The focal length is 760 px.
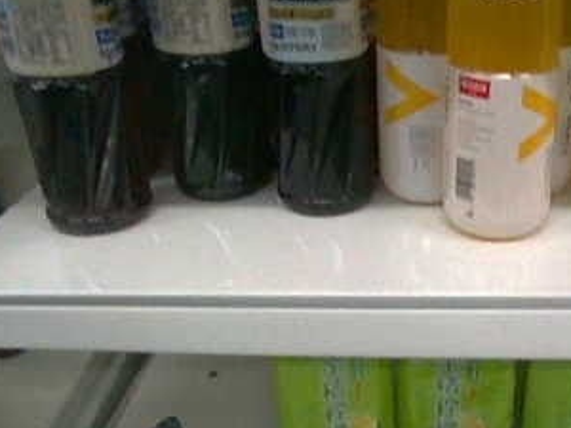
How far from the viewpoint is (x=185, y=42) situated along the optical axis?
18.90 inches

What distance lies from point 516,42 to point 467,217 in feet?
0.342

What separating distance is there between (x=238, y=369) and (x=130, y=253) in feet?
1.085

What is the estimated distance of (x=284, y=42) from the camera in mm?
447

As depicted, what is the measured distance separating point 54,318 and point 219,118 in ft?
0.513

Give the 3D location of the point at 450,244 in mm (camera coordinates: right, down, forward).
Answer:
(97, 18, 444)

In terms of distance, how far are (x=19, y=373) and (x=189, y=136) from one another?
1.390 ft

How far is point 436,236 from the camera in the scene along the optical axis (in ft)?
1.486

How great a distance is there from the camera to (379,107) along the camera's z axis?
48.1 cm

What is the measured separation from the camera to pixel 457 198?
1.435ft

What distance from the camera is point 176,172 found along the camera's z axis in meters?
0.532

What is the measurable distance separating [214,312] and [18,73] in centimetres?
17.3

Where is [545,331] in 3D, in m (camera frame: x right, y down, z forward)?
(0.135, 0.062, 0.382)

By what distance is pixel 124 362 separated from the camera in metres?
0.854

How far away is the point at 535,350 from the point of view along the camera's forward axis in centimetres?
38.5

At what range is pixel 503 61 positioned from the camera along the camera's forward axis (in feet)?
1.290

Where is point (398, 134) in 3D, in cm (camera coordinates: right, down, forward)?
(7.0, -4.9, 47.2)

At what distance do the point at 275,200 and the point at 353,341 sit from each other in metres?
0.142
